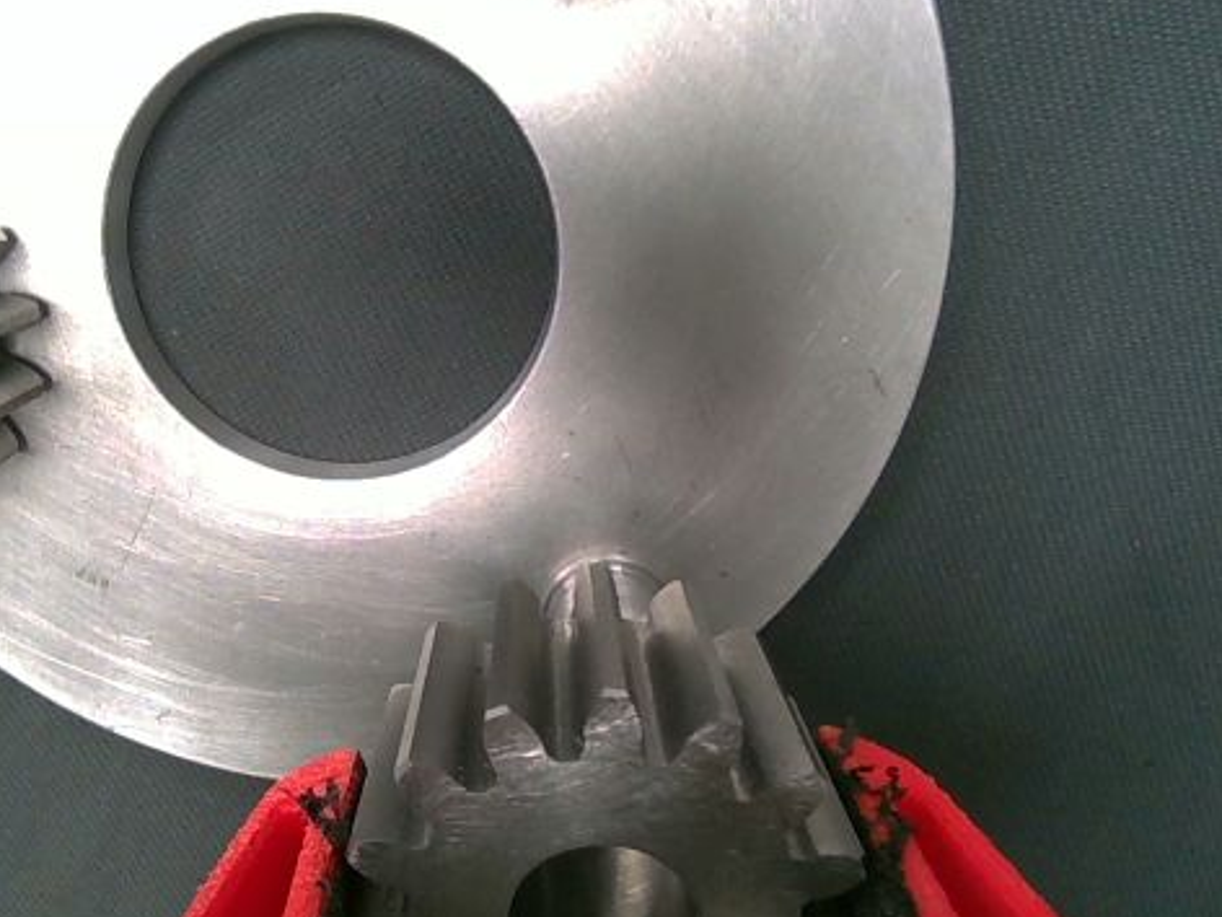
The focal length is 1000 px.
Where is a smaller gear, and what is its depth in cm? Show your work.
Pixel: (596, 887)
Endpoints: (355, 915), (821, 765)
Size in pixels = sqrt((821 - 355)^2 + (915 - 765)^2) = 490 px
Actual size ≈ 3.8 cm
Distance = focal length * actual size / size in pixels = 1000 * 3.8 / 490 = 7.8 cm
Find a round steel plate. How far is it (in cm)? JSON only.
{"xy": [746, 314], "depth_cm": 11.2}
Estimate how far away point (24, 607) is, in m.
0.12
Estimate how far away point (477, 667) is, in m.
0.09
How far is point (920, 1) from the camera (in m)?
0.10
